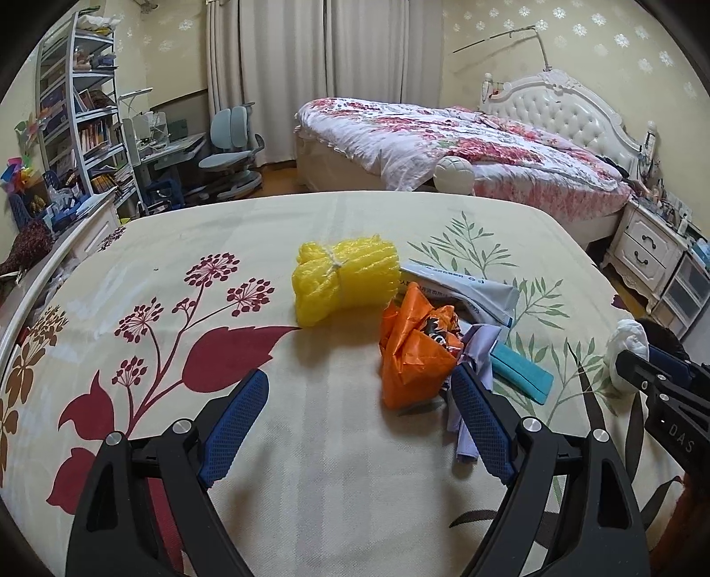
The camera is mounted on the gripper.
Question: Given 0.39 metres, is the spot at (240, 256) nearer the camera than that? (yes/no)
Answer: yes

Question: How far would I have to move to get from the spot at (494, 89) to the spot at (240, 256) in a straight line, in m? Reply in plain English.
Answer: Around 3.1 metres, point to point.

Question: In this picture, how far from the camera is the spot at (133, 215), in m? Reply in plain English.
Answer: 1.3 metres, roughly.

